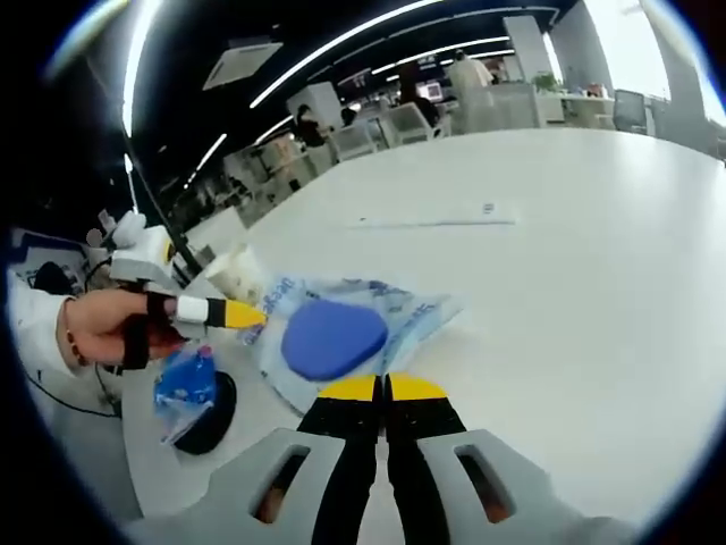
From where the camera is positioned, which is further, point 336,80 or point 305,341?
point 336,80

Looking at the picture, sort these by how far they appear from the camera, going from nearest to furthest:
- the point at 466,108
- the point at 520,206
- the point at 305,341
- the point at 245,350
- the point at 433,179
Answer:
the point at 305,341, the point at 245,350, the point at 520,206, the point at 433,179, the point at 466,108

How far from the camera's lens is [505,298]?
16.9 cm

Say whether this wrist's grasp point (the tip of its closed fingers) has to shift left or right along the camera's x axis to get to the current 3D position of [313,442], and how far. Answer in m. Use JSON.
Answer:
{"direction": "left", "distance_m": 0.029}

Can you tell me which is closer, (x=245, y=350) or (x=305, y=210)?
(x=245, y=350)

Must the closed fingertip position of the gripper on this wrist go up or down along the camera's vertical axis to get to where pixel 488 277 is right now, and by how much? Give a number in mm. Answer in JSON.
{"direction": "up", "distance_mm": 45}

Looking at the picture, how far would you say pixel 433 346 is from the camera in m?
0.16

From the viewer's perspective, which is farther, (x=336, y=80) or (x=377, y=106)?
(x=336, y=80)

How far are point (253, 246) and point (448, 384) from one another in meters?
0.53

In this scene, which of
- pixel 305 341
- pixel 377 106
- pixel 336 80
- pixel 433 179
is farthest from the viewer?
pixel 336 80

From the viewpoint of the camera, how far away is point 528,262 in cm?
18.4

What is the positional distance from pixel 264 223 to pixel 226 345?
0.51 meters

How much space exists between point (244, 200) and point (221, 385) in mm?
5105

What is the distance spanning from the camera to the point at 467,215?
284 mm

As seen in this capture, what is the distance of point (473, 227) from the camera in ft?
0.85

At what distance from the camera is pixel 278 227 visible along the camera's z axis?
0.56 metres

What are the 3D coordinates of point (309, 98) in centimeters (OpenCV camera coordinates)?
(-148.4, -375.5, 429.7)

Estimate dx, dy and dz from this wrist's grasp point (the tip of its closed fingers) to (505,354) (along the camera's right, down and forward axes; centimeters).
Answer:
(7.4, 0.3, 0.6)

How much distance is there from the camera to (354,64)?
3852mm

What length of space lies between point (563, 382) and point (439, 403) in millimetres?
95

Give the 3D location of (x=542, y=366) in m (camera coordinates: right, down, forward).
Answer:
(0.105, 0.063, 0.114)

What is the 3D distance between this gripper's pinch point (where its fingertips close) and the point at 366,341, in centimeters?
4.0

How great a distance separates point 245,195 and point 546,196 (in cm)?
527.0

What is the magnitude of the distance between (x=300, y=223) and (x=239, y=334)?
316mm

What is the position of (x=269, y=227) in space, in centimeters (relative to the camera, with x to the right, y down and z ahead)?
(-28.6, -10.2, 60.1)

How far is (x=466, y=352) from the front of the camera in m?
0.15

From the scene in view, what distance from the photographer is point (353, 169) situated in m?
0.79
